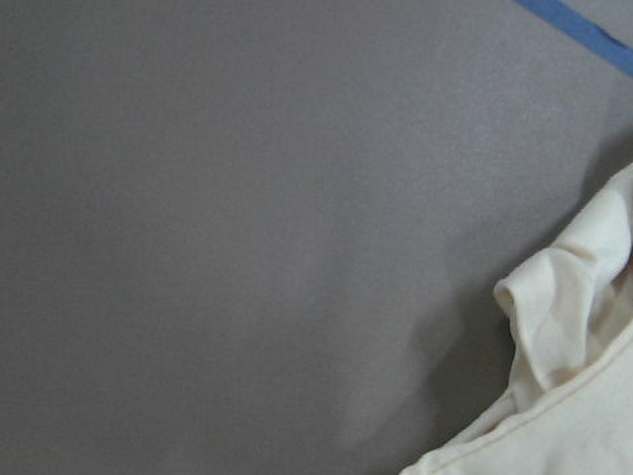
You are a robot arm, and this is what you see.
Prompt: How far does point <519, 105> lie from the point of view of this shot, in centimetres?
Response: around 24.0 centimetres

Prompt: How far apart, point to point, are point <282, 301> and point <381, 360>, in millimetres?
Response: around 38 millimetres

